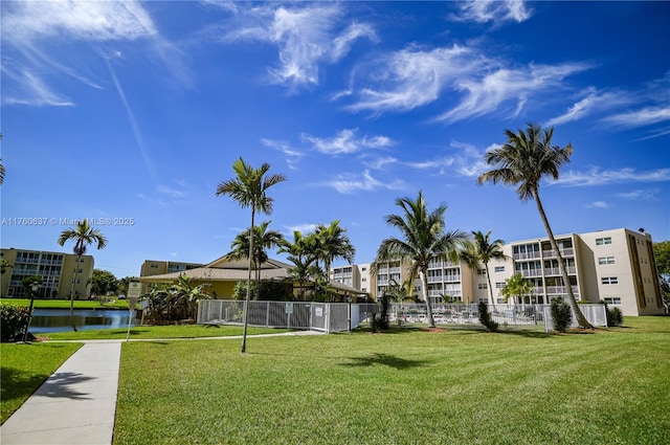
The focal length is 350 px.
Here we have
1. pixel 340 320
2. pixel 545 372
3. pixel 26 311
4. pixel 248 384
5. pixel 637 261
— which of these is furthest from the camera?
pixel 637 261

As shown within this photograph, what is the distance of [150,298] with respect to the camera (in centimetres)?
2316

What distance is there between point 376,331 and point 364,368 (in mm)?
11946

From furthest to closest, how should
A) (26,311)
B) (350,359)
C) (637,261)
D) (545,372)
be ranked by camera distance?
(637,261) → (26,311) → (350,359) → (545,372)

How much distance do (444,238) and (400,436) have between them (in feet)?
63.2

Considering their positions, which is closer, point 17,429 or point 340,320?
point 17,429

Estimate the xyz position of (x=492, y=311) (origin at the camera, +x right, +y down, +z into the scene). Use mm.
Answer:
(11315, 6391, 25359)

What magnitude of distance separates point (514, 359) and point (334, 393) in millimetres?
6601

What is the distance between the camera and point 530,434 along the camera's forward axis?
4.67 meters

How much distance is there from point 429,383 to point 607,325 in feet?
70.6

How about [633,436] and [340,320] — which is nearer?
[633,436]

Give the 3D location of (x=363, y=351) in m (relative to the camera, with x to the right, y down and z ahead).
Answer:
(1.00, 4.48, 12.28)

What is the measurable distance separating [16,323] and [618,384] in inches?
729

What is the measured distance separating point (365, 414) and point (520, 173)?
21.2m

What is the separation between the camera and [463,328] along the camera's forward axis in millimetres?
22156

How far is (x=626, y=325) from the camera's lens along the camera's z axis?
2492 cm

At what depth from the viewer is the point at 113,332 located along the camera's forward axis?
1741cm

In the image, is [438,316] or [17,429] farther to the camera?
[438,316]

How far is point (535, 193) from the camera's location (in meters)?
22.1

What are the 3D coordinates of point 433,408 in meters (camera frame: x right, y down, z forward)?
(1.57, 2.95, 5.60)

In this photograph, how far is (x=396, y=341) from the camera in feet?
50.8

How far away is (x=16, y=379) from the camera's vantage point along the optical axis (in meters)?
6.93

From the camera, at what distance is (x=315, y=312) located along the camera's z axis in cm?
1995
